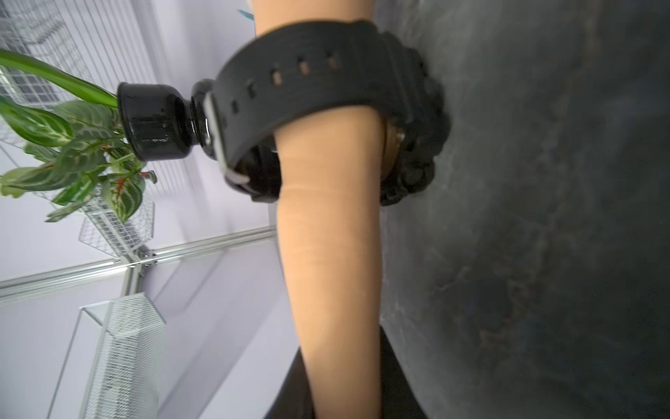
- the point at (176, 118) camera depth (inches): 12.5
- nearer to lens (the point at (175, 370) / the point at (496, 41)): point at (496, 41)
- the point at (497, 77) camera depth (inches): 2.7
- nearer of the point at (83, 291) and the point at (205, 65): point at (205, 65)
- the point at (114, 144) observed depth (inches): 12.4
